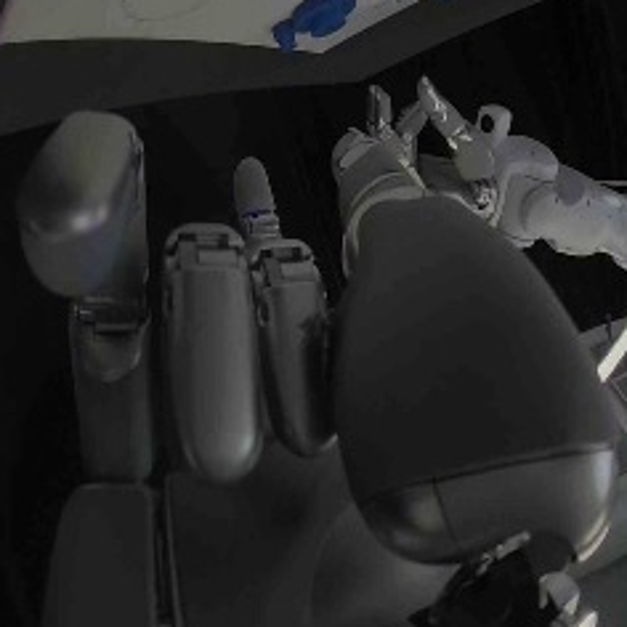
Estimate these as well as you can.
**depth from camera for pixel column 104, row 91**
The camera is 250 millimeters from pixel column 104, row 91.

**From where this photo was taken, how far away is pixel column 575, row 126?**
It's roughly 1067 millimeters from the lens.

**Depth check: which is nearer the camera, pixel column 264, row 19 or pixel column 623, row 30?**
Pixel column 264, row 19, it seems.

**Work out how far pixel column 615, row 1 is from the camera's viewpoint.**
Looks like 818 millimeters.

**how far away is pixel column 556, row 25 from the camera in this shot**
It's roughly 933 millimeters from the lens.

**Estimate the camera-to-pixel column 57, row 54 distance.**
I'd estimate 162 millimeters.

